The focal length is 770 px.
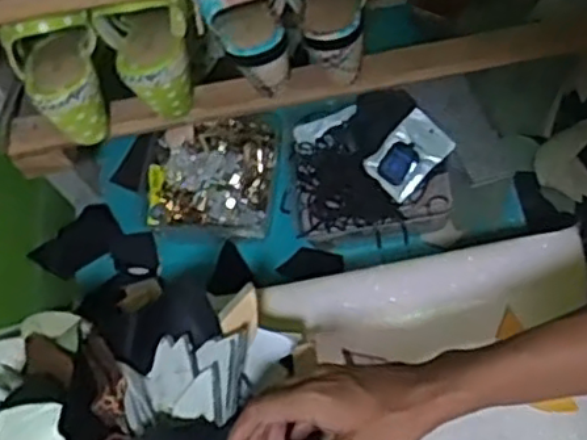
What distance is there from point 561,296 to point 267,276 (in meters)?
0.38

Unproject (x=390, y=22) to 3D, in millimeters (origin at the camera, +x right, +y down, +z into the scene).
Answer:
(142, -289, 1095)

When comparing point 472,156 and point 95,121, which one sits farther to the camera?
point 472,156

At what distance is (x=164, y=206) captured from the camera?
966mm

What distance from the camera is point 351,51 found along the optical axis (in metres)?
0.72

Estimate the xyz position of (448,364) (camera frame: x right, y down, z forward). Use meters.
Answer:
(0.107, 0.098, 0.526)

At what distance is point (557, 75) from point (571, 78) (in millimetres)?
19

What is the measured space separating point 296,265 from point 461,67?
0.34 metres

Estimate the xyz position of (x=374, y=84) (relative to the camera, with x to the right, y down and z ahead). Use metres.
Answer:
(0.084, -0.140, 0.778)

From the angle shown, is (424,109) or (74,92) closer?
(74,92)

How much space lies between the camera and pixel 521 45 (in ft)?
2.49

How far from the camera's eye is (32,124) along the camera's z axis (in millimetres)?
813

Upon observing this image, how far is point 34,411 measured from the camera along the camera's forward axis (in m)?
0.64

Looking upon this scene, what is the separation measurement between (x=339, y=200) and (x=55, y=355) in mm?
393

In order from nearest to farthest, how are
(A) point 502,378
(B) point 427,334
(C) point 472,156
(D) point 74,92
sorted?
(A) point 502,378 → (D) point 74,92 → (B) point 427,334 → (C) point 472,156

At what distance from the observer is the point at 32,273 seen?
989mm

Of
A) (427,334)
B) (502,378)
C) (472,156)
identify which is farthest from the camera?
(472,156)

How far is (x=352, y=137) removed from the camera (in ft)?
3.21

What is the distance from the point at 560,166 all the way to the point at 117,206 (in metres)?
0.58

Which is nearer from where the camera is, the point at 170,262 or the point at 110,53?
the point at 110,53

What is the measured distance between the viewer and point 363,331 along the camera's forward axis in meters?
0.79

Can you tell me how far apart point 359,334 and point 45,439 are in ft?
0.99

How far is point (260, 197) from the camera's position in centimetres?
97.3
